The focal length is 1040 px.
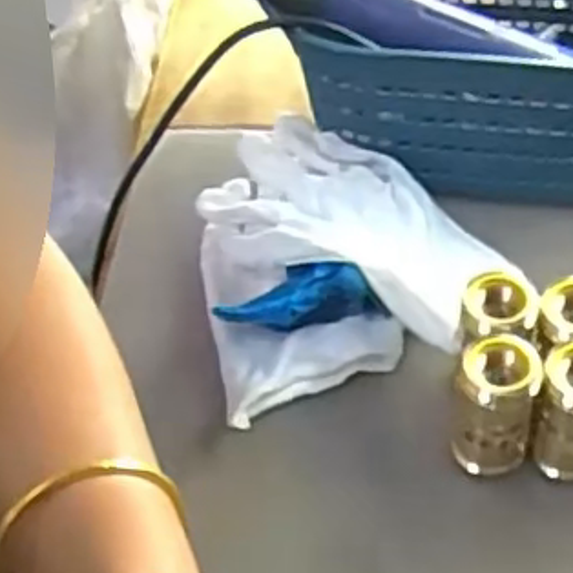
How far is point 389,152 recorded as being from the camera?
1.733ft

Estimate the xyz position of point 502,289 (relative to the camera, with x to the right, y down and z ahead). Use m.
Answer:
(0.090, 0.001, 0.431)

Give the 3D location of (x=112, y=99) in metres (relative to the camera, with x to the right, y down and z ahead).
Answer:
(-0.104, -0.112, 0.628)

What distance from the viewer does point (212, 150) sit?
57.0cm

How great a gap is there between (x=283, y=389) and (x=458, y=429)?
80 mm

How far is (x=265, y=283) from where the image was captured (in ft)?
1.648

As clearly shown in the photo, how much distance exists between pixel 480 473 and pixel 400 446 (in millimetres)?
37

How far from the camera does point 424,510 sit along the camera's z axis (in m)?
0.430

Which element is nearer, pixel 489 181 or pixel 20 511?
pixel 20 511

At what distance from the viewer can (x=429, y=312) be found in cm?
45.2

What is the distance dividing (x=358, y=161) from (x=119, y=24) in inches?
6.66

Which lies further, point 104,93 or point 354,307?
point 104,93

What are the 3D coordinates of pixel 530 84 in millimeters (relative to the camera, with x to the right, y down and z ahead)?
(114, -94, 483)

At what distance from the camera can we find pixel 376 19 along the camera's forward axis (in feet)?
1.703

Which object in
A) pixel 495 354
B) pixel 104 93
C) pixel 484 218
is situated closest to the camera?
pixel 495 354

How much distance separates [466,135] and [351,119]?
5.8 cm

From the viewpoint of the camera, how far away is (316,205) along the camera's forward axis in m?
0.507

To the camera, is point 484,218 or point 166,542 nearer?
point 166,542

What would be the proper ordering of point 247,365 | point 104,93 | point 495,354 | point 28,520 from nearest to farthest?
point 28,520, point 495,354, point 247,365, point 104,93

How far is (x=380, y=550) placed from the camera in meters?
0.416

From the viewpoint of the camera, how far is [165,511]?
0.316 meters

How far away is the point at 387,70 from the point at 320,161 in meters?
0.061

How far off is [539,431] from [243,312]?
0.457 feet
